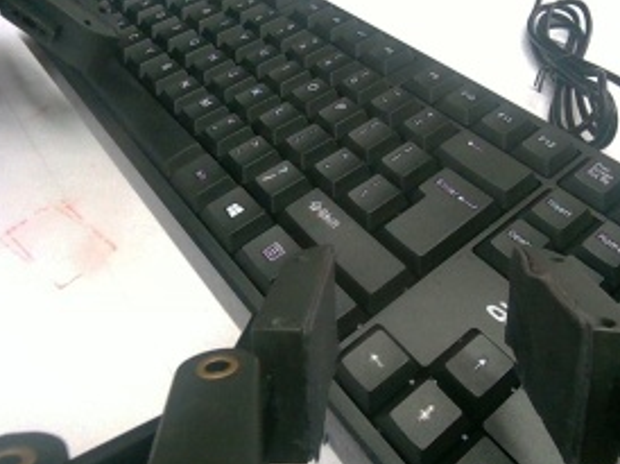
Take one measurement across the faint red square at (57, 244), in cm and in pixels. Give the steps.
Physical size ≈ 2.5 cm
Edges: (33, 270), (82, 220)
Size in the image = √((82 − 33)² + (270 − 220)²) = 70 px
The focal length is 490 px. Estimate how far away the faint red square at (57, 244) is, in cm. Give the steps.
Distance = focal length × physical size / size in the image = 490 × 2.5 / 70 = 17.5 cm
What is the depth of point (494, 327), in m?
0.14
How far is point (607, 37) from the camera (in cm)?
25.8
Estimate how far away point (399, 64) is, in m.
0.21
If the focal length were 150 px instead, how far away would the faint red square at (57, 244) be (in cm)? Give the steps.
Distance = focal length × physical size / size in the image = 150 × 2.5 / 70 = 5.4 cm
